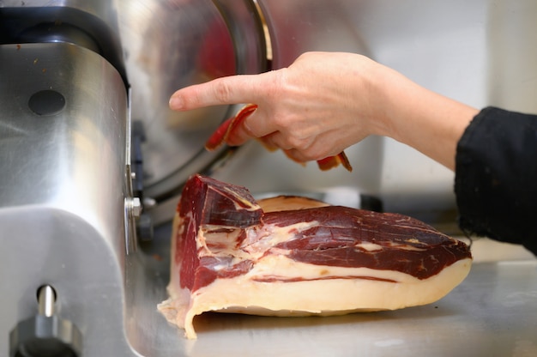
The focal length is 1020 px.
> Which one is more in the foreground, the spot at pixel 305,37 or the spot at pixel 5,92? Return JSON.
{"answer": "spot at pixel 5,92"}
> Give me the range from the camera to the cured ham. (Unit: cm) Return JSON.
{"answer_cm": 74.9}
> Can you tell how far the spot at pixel 198,299 is from the camera, in cm? Return JSON.
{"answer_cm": 73.6}
> What's the range from the camera to the spot at pixel 480,166, in cm? Return JSON.
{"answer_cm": 66.2}
> Taking depth into account, what's the distance between the spot at pixel 305,37 and the cured ham at 299,257, in cm? Return JSON.
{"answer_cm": 20.3}
> Find the distance between the spot at pixel 480,166 and the spot at pixel 198,299. (Unit: cm) Return JSON.
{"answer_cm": 22.3}
